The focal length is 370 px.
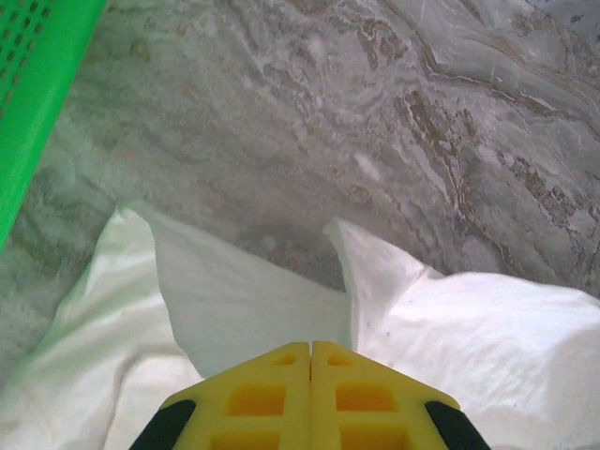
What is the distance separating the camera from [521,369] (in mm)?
404

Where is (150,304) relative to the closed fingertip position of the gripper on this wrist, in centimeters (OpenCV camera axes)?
(-10.9, 2.0, 16.3)

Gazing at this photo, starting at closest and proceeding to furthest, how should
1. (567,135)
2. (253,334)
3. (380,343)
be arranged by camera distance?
1. (253,334)
2. (380,343)
3. (567,135)

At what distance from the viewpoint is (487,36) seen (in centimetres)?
39.8

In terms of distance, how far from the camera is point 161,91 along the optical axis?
26.3cm

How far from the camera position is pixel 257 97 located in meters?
0.291

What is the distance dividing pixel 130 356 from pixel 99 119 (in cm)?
16.2

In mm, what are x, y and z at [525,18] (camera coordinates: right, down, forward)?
(257, -241, 423)

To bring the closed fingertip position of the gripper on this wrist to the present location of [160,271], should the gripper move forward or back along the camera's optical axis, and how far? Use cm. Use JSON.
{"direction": "forward", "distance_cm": 16.5}

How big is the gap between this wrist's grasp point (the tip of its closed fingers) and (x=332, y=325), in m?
0.221

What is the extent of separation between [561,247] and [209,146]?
421 millimetres

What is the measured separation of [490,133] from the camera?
1.296 ft

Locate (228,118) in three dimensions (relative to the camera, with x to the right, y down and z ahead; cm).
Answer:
(-5.8, -8.2, 28.1)

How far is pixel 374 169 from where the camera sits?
0.334 m

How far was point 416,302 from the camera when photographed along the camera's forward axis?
340mm

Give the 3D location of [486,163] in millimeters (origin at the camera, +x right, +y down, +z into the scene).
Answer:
(194, -66, 391)

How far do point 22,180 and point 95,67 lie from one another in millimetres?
133

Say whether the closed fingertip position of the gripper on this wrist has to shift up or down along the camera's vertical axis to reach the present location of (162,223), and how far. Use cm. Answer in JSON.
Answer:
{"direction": "up", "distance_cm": 3.6}

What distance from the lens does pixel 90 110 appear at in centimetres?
24.4

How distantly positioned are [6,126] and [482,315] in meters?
0.408

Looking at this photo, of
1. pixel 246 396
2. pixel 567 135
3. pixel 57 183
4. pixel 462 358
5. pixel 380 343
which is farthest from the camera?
pixel 567 135

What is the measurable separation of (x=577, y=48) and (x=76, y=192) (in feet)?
1.905

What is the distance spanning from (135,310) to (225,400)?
21.5 cm

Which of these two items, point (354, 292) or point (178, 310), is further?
point (354, 292)

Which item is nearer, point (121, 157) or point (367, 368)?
point (367, 368)

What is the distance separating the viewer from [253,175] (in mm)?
288

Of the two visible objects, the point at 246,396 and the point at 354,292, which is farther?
the point at 354,292
